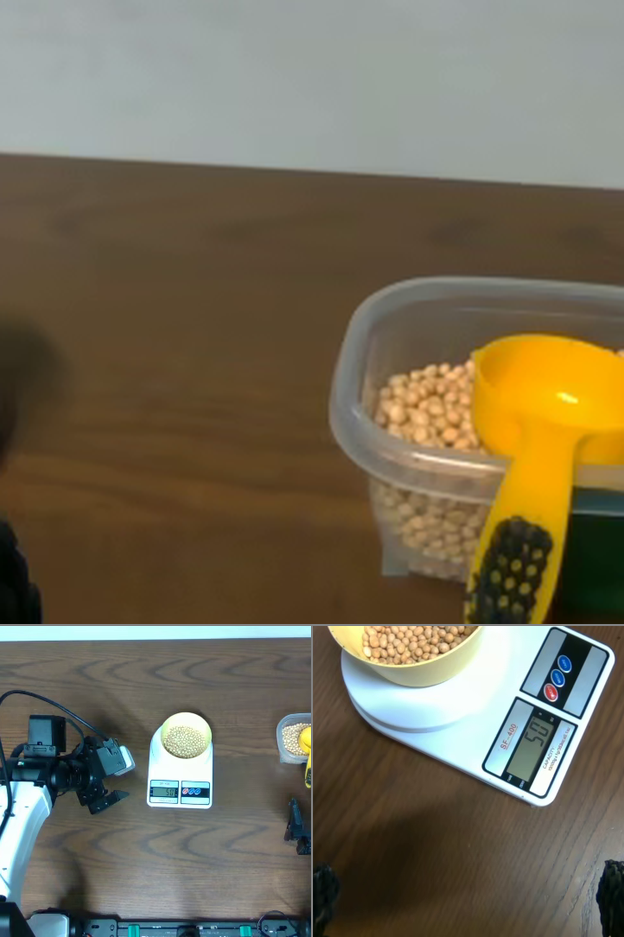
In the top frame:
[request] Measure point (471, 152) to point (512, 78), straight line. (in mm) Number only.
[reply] 61
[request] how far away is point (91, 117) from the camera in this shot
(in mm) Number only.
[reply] 622
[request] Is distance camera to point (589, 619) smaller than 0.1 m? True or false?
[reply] false
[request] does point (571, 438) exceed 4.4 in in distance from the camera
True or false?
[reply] true
